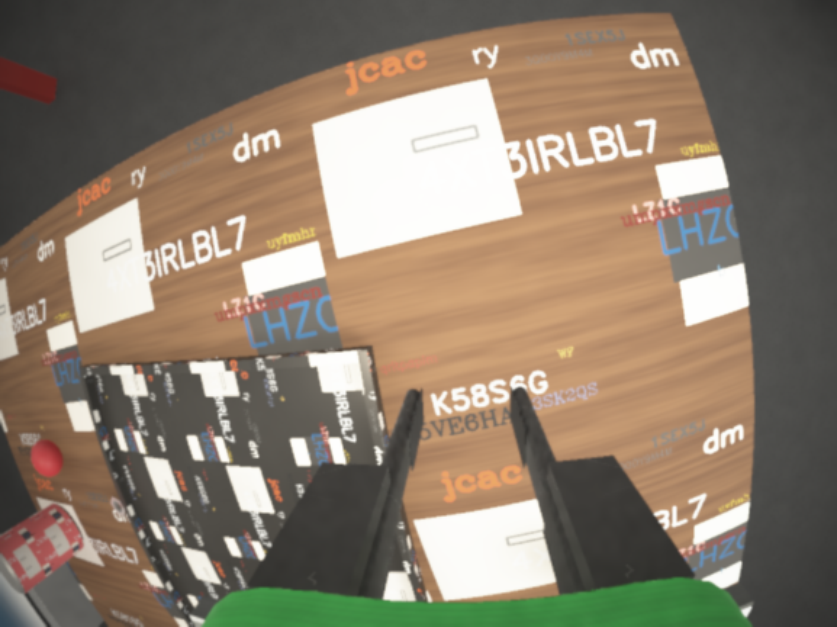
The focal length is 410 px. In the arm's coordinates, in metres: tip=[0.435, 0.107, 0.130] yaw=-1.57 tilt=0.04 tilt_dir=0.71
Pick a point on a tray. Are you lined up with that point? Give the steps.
Tray: pixel (235, 457)
Where the gripper would land: (469, 350)
Gap right in the picture ≈ -0.168 m
Gap up in the picture ≈ -0.083 m
Picture right, in the arm's axes = (cos(yaw), sin(yaw)) = (cos(-1.57), sin(-1.57)) = (0.001, -1.000)
Picture up, in the arm's axes = (-sin(yaw), cos(yaw)) = (1.000, 0.001)
Move = gap right × picture right + gap up × picture up = -0.168 × (0.001, -1.000) + (-0.083) × (1.000, 0.001) = (-0.083, 0.168) m
Target = tip + move = (0.435, 0.107) + (-0.083, 0.168) = (0.352, 0.275) m
Length of the move = √((-0.083)² + 0.168²) = 0.187 m
Lined up (within 0.02 m)? 0.187 ≥ 0.02, so no
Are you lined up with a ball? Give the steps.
Ball: pixel (47, 457)
Where the gripper would land: (469, 350)
Gap right in the picture ≈ -0.421 m
Gap up in the picture ≈ -0.128 m
Picture right, in the arm's axes = (cos(yaw), sin(yaw)) = (cos(-1.57), sin(-1.57)) = (0.001, -1.000)
Picture up, in the arm's axes = (-sin(yaw), cos(yaw)) = (1.000, 0.001)
Move = gap right × picture right + gap up × picture up = -0.421 × (0.001, -1.000) + (-0.128) × (1.000, 0.001) = (-0.128, 0.421) m
Target = tip + move = (0.435, 0.107) + (-0.128, 0.421) = (0.307, 0.528) m
Length of the move = √((-0.128)² + 0.421²) = 0.440 m
Lined up (within 0.02 m)? 0.440 ≥ 0.02, so no
